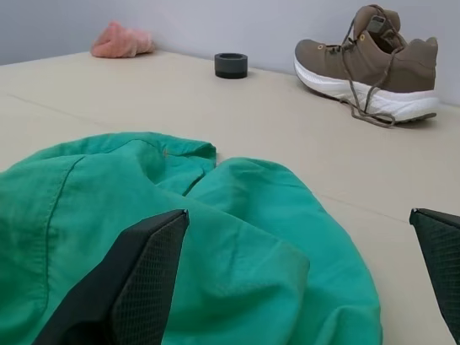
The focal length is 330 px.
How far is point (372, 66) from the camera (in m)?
0.450
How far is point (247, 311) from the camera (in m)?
0.142
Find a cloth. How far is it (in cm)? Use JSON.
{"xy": [119, 42], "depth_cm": 69.1}
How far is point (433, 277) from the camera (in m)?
0.093
